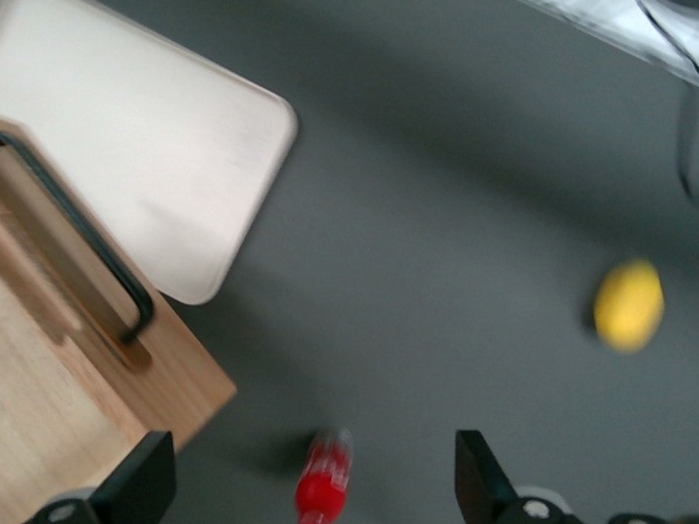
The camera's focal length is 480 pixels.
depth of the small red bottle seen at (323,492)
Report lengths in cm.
approx. 45.3 cm
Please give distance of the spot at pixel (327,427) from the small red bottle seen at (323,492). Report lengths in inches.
approx. 5.1 in
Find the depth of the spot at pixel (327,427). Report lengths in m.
approx. 0.582 m
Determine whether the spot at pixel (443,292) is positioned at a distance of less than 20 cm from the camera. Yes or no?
no
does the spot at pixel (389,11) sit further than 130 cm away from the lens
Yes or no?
no
